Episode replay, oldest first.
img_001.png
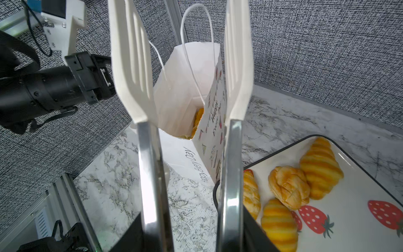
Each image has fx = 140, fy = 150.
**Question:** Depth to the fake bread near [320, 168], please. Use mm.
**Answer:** 325mm.

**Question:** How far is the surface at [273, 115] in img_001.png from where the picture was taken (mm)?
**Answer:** 477mm.

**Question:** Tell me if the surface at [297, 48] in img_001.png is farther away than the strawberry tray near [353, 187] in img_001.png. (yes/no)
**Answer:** Yes.

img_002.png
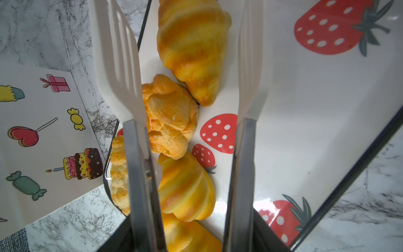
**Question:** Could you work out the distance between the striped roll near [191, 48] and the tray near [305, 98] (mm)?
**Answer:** 120mm.

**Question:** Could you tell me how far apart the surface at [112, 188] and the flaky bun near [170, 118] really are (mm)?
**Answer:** 134mm.

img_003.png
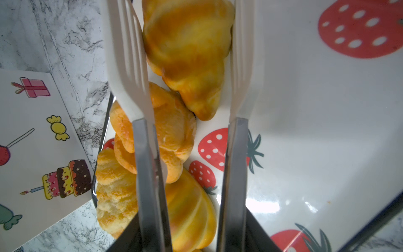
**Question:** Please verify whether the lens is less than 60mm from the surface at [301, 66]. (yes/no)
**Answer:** No.

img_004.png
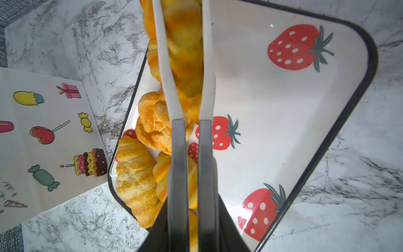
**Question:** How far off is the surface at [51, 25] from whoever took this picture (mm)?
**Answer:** 345mm.

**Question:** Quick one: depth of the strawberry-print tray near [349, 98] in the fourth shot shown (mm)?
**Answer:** 145mm.

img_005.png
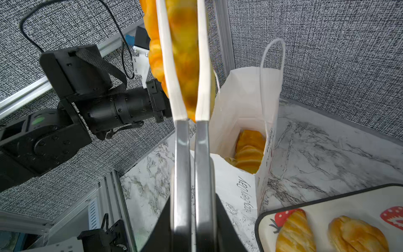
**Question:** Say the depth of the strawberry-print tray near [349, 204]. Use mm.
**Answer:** 319mm.

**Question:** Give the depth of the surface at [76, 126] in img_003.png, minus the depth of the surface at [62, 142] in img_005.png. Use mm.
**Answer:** 50mm.

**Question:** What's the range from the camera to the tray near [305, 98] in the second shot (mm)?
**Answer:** 138mm.

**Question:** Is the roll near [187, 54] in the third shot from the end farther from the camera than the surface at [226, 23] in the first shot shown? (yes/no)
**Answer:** Yes.

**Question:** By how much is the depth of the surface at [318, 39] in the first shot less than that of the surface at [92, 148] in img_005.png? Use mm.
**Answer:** 161mm.

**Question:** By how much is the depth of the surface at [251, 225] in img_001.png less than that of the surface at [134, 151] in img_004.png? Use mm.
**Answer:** 163mm.

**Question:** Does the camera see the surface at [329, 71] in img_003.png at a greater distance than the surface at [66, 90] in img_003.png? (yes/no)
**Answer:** No.

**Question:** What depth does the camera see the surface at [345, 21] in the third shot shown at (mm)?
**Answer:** 98mm.

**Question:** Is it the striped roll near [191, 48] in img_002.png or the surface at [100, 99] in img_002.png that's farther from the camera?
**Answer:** The surface at [100, 99] in img_002.png.

